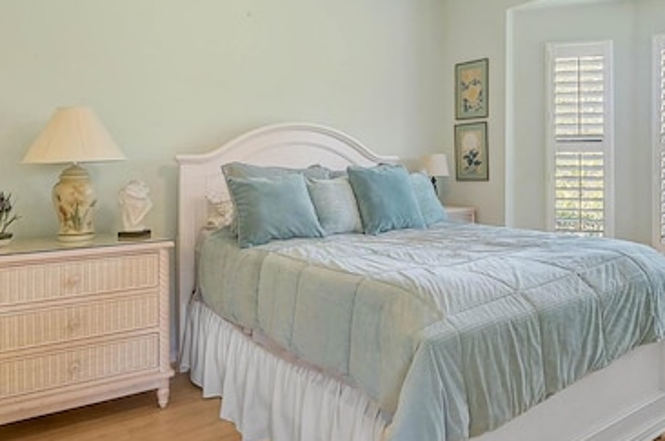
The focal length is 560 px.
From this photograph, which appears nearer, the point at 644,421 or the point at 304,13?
the point at 644,421

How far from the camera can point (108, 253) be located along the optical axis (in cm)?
279

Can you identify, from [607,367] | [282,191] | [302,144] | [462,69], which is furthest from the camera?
[462,69]

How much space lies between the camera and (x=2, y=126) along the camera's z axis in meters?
2.95

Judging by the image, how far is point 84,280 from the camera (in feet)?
9.00

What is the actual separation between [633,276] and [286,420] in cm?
156

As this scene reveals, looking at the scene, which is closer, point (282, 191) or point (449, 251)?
point (449, 251)

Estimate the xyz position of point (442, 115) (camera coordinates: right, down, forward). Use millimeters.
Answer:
(956, -918, 4702)

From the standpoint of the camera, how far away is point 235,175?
3.21m

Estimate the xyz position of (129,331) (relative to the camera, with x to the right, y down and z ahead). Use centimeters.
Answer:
(-99, 53, 289)

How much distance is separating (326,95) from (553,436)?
109 inches

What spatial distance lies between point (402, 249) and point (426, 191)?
1.09 metres

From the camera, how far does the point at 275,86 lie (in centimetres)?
382

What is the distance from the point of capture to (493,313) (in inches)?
71.7

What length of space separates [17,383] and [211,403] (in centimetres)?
91

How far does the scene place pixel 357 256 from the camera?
8.01 feet

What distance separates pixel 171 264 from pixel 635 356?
253cm

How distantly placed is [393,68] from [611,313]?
9.28 feet

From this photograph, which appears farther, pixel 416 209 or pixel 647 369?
pixel 416 209

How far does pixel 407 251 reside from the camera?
255 centimetres

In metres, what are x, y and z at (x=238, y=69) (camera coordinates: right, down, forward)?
(-0.62, -1.01, 3.66)

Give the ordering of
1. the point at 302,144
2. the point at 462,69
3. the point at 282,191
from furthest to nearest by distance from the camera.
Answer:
the point at 462,69
the point at 302,144
the point at 282,191

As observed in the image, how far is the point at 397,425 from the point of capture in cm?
163
